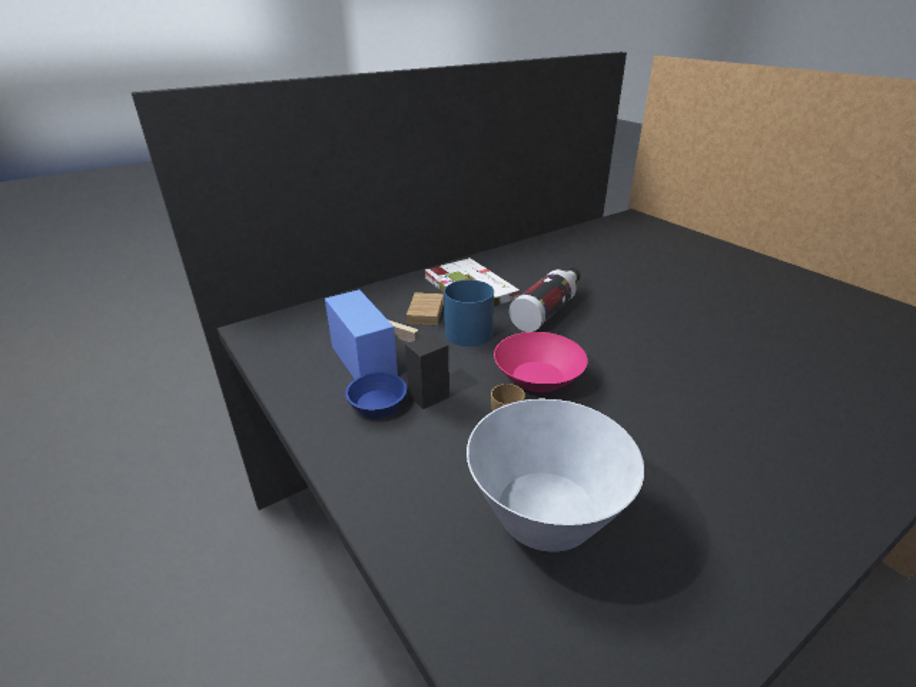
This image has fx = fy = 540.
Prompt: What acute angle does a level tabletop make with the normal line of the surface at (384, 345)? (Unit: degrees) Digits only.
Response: 0

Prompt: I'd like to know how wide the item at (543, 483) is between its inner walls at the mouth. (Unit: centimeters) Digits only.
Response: 18.7

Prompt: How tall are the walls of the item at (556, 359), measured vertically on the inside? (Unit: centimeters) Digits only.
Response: 3.9

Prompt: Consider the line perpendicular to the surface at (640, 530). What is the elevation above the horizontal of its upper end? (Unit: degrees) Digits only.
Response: 90

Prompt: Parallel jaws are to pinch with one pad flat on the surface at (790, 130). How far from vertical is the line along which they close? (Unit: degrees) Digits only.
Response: 90

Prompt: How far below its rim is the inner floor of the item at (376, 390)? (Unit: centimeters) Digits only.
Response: 2.3

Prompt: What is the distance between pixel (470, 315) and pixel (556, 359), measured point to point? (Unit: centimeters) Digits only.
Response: 16.0

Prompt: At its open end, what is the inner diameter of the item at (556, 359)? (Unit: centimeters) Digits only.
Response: 14.0

